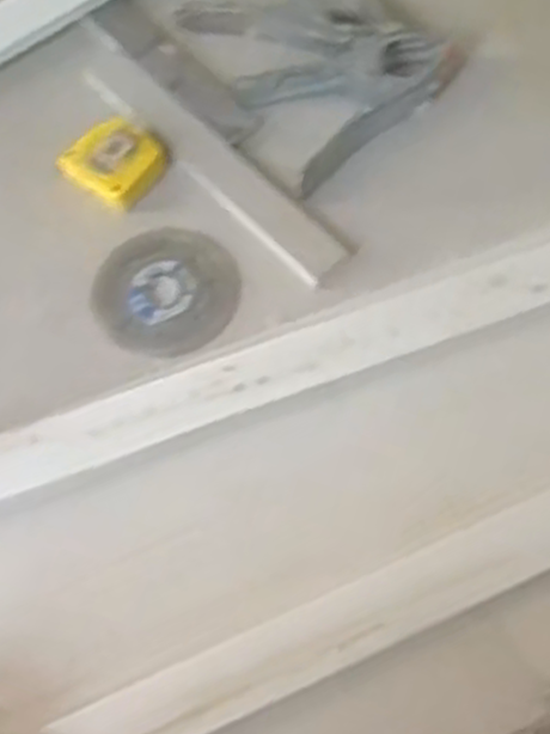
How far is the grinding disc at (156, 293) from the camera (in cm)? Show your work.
Endpoints: (90, 294), (240, 294)
Actual size ≈ 10.0 cm
Size in pixels = 240 − 90 = 150 px
Focal length ≈ 910 px
Distance from the camera = focal length × actual size / size in pixels = 910 × 10.0 / 150 = 60.7 cm
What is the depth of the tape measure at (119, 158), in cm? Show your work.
Endpoints: (87, 192), (150, 129)
Actual size ≈ 6.0 cm
Size in pixels = √((150 − 87)² + (192 − 129)²) = 89 px
Distance from the camera = focal length × actual size / size in pixels = 910 × 6.0 / 89 = 61.3 cm
